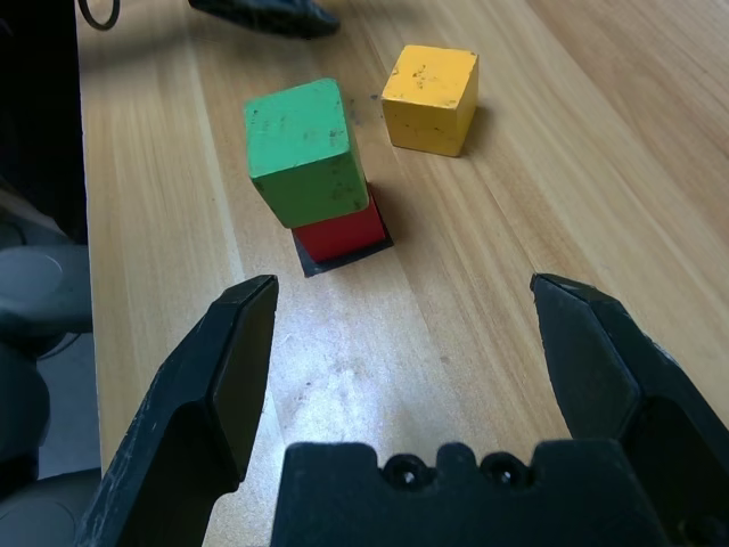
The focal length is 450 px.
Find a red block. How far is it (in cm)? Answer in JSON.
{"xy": [333, 238], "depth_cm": 21.9}
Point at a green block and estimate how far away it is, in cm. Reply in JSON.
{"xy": [304, 170], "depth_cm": 16.5}
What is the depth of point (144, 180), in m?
0.285
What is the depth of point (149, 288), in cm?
25.0
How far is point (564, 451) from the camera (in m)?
0.062
